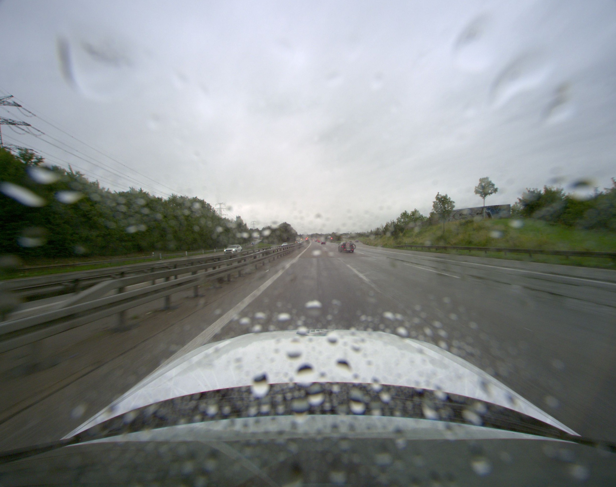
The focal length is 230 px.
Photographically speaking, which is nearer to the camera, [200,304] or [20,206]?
[200,304]

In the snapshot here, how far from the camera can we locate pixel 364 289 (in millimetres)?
6918

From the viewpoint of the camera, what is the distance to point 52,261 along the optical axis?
80.5ft

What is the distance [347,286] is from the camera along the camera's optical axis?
7.44m

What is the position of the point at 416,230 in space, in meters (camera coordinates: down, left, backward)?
(-2.69, -23.40, -51.93)

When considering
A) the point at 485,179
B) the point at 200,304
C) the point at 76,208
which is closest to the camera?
the point at 200,304

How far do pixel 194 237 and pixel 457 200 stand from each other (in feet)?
200

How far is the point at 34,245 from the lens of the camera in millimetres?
23087

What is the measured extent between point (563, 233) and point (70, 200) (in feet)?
174

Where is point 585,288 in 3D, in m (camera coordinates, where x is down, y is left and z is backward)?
(1.28, -7.67, -6.46)

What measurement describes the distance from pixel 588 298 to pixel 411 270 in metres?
5.53

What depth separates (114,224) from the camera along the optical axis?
3333 cm

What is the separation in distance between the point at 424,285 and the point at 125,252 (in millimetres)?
44022

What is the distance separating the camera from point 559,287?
670 cm

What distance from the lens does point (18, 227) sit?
2162 centimetres

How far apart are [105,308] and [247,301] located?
9.08 feet

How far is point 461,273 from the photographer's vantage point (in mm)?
9553

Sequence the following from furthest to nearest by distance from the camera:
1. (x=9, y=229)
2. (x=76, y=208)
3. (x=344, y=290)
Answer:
(x=76, y=208), (x=9, y=229), (x=344, y=290)

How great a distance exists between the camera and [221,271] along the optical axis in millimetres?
8121

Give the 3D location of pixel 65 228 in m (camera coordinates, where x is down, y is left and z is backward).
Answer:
(-1.55, 27.53, -25.75)

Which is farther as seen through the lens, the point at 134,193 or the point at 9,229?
the point at 134,193

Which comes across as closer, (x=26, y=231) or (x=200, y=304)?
(x=200, y=304)

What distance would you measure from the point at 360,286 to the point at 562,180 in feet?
119
